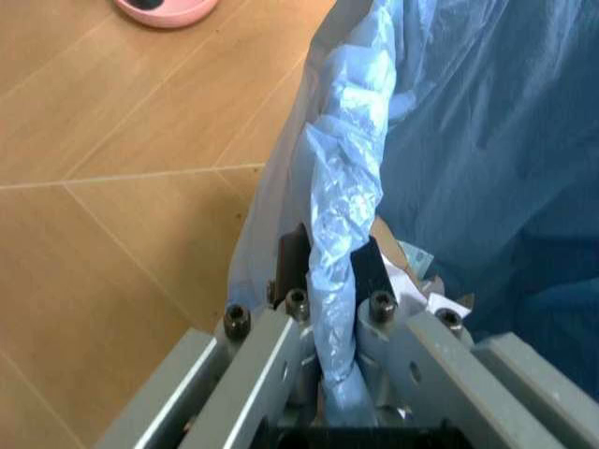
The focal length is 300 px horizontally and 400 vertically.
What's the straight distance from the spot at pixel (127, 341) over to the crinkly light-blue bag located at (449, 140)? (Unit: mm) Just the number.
369
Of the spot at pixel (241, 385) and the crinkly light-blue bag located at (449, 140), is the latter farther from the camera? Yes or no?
Yes
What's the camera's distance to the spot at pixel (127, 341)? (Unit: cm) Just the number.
35.0
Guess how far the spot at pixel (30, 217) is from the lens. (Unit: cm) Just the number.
37.6
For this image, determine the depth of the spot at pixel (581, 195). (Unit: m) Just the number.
0.187
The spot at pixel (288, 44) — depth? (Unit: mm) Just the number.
551
